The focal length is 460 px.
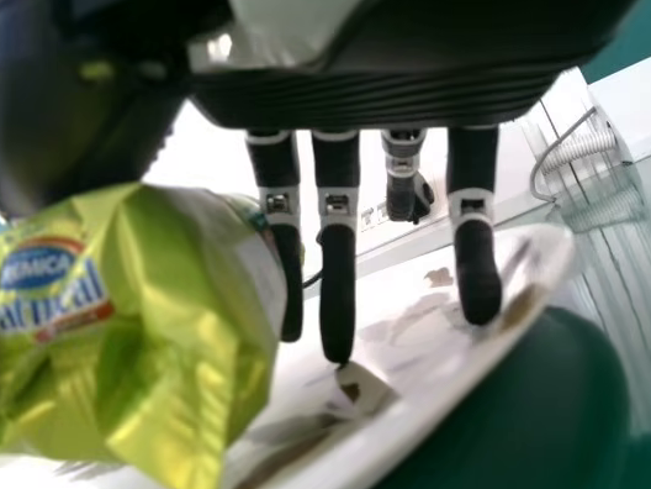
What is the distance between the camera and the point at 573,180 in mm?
458

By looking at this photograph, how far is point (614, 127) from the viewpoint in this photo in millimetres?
408

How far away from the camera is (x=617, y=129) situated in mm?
405

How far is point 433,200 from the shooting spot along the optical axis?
49.3 centimetres

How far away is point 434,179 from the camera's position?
0.510 m

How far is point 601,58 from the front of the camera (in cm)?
45.4

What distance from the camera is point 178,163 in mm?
751
